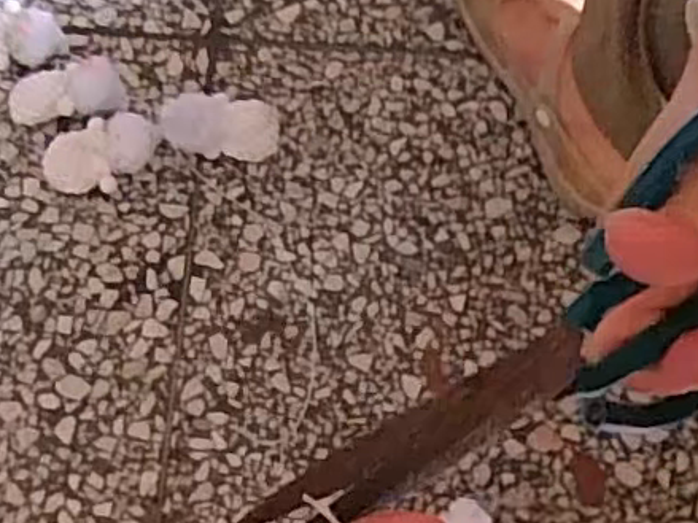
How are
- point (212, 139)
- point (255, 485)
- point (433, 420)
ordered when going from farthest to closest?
point (212, 139)
point (255, 485)
point (433, 420)

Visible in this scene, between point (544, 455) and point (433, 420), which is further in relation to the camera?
point (544, 455)

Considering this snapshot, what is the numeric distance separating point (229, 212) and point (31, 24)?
0.682 ft

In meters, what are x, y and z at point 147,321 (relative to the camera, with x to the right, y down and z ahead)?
(-0.143, 0.043, 0.647)

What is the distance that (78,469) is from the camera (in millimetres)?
609

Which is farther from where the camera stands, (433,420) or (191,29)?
(191,29)

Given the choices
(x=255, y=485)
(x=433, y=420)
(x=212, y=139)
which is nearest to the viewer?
(x=433, y=420)

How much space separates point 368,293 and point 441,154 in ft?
0.40

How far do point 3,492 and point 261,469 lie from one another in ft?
0.57

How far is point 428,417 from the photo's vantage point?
23.8cm

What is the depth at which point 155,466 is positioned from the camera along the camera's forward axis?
614 mm

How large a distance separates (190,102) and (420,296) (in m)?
0.22

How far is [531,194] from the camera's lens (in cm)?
70.7

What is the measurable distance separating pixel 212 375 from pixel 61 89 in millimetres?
240

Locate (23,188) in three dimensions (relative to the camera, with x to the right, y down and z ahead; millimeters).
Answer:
(-242, -55, 674)

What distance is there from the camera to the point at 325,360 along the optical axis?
64.9 centimetres

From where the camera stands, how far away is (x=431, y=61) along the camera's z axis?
73.7 centimetres

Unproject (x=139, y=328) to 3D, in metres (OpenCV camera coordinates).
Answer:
(-0.148, 0.047, 0.645)

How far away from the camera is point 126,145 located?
0.66 meters

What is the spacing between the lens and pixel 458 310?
669mm

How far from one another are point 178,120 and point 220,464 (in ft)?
0.81

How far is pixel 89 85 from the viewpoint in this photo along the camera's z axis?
2.228 ft
